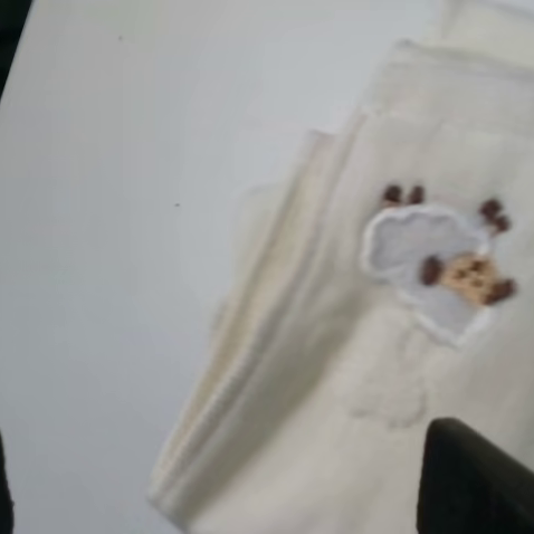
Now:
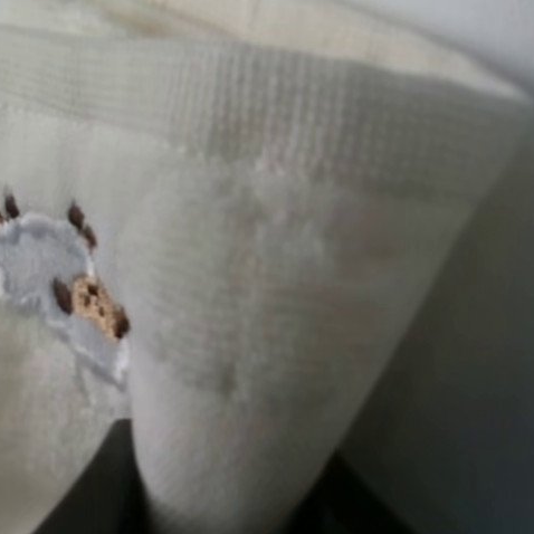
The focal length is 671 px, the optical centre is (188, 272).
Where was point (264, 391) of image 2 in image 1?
out of view
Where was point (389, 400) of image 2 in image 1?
out of view
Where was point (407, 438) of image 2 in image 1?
out of view
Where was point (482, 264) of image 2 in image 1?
out of view
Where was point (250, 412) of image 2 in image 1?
out of view
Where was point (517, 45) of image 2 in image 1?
out of view
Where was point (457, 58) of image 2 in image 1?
out of view
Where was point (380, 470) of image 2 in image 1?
out of view
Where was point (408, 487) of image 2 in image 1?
out of view
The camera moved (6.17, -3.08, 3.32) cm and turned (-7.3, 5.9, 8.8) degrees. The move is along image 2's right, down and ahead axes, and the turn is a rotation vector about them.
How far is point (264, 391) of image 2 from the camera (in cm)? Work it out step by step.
Same point in image 1: out of view, so can't triangulate
Depth by eye: about 8.1 cm
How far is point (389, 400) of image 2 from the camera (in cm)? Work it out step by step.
Same point in image 1: out of view, so can't triangulate
Depth by eye: about 10.4 cm
